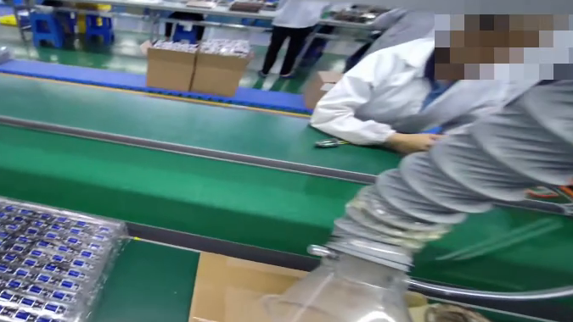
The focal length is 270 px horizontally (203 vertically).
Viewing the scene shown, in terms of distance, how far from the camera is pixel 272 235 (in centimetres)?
55.3

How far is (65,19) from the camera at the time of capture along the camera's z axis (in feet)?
12.024

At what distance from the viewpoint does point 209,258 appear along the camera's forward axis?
17.45 inches

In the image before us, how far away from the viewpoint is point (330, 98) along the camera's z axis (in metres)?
1.053

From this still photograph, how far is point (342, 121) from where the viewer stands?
1.065 meters

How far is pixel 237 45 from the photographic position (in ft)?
8.316

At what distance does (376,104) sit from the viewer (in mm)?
1087
